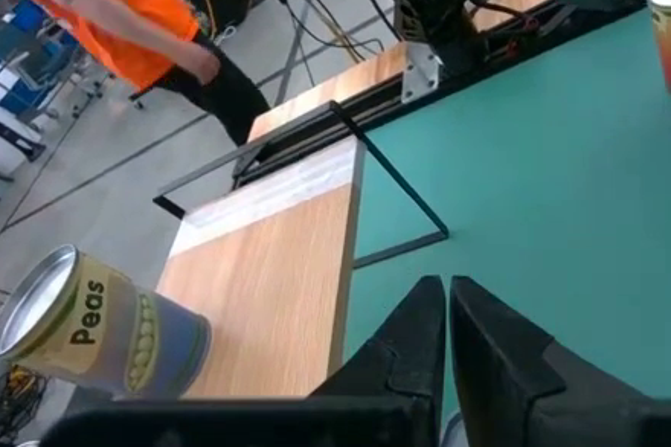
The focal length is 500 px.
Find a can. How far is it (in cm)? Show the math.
Location: (89, 328)
Endpoints: (15, 292), (188, 385)
Size in pixels = √((188 - 15)² + (385 - 292)²) = 196 px
Actual size ≈ 11.4 cm
Depth = focal length × actual size / size in pixels = 500 × 11.4 / 196 = 29.1 cm
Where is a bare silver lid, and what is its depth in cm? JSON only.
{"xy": [25, 310], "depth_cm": 27.2}
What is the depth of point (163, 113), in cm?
385.6
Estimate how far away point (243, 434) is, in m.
0.035
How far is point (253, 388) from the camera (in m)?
0.281
